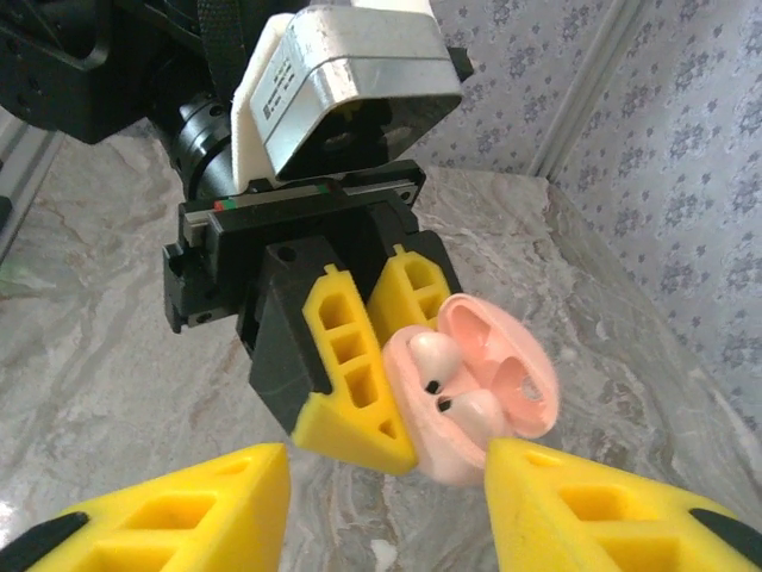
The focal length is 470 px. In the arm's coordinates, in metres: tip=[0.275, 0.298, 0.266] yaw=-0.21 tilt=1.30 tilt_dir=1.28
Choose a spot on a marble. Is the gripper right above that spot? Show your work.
Marble: pixel (114, 402)
Where the gripper would land: below the picture
Gap right in the picture ≈ -0.141 m
Gap up in the picture ≈ 0.156 m
Picture right, in the arm's axes = (cos(yaw), sin(yaw)) = (cos(-0.21), sin(-0.21)) = (0.978, -0.208)
Picture up, in the arm's axes = (-sin(yaw), cos(yaw)) = (0.208, 0.978)
Move = gap right × picture right + gap up × picture up = -0.141 × (0.978, -0.208) + 0.156 × (0.208, 0.978) = (-0.105, 0.182) m
Goal = tip + move = (0.275, 0.298) + (-0.105, 0.182) = (0.170, 0.480) m
Distance to move = √((-0.105)² + 0.182²) = 0.210 m
Lined up (within 0.02 m)? 0.210 ≥ 0.02, so no
